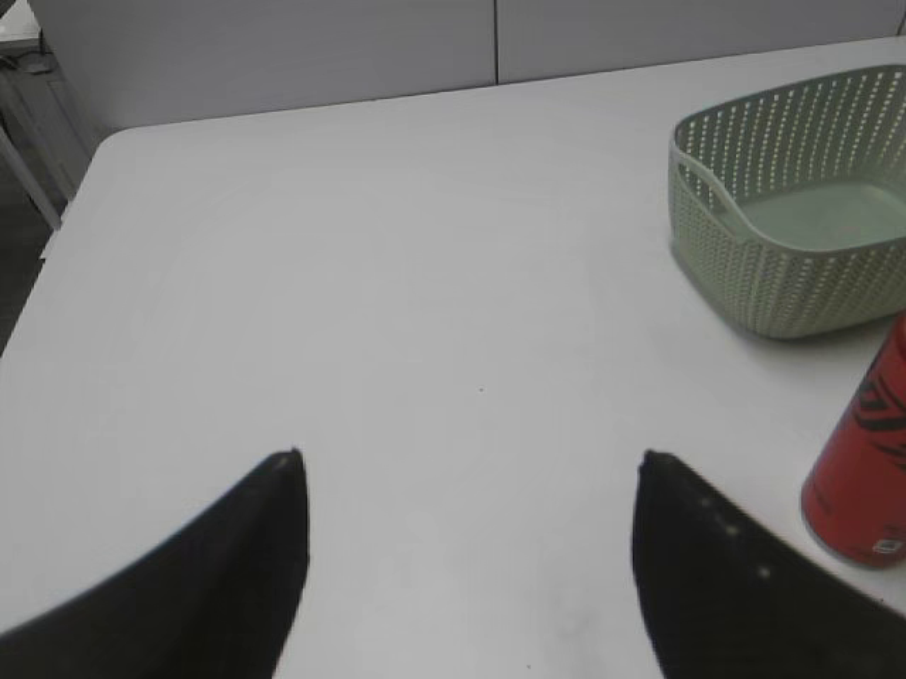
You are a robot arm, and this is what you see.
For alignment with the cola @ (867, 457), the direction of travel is right.
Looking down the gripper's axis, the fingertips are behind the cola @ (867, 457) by 15 cm.
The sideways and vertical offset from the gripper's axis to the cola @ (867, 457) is 17 cm right and 9 cm down.
